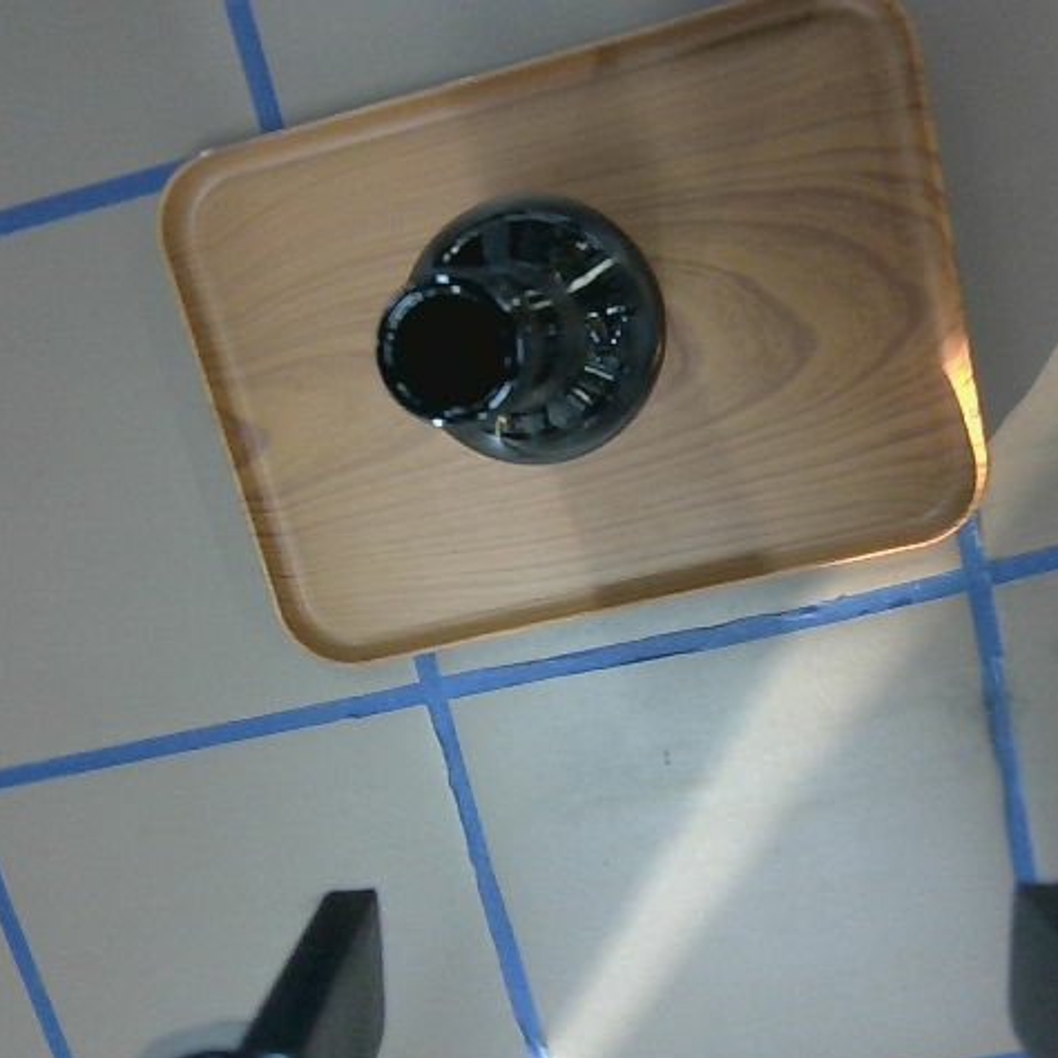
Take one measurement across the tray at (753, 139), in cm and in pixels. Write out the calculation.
Actual span ≈ 31.0 cm
Edges: (214, 404), (950, 248)
Apparent span = sqrt((950 - 214)^2 + (404 - 248)^2) = 752 px
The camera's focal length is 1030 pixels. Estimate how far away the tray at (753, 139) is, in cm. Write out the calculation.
Distance from the camera = focal length * actual span / apparent span = 1030 * 31.0 / 752 = 42.5 cm
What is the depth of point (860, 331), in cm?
41.7
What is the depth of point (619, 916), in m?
0.48
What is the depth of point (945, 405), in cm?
42.0
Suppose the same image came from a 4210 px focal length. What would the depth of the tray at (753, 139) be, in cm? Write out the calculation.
Distance from the camera = focal length * actual span / apparent span = 4210 * 31.0 / 752 = 173.6 cm
